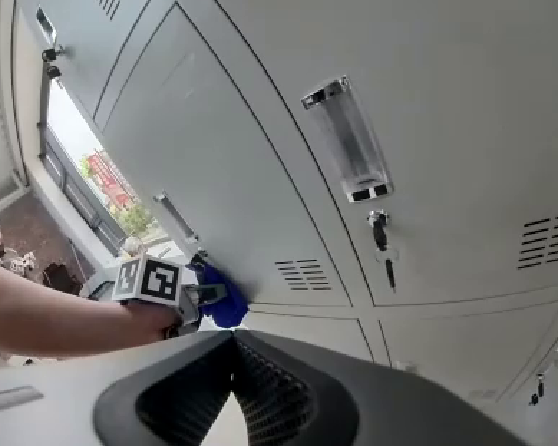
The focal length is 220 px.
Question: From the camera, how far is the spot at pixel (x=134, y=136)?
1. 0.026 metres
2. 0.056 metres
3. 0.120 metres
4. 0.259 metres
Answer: 4. 0.259 metres

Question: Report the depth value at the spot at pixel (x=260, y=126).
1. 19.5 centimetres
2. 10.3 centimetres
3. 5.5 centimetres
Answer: 1. 19.5 centimetres

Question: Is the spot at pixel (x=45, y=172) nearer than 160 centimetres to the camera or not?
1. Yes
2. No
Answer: 2. No

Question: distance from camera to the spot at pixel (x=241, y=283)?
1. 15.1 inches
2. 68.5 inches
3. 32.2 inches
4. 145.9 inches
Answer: 1. 15.1 inches

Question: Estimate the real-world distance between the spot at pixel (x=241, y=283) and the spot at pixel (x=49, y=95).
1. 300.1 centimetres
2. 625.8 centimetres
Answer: 1. 300.1 centimetres

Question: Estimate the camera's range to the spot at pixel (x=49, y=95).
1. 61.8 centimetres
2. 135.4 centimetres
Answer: 2. 135.4 centimetres

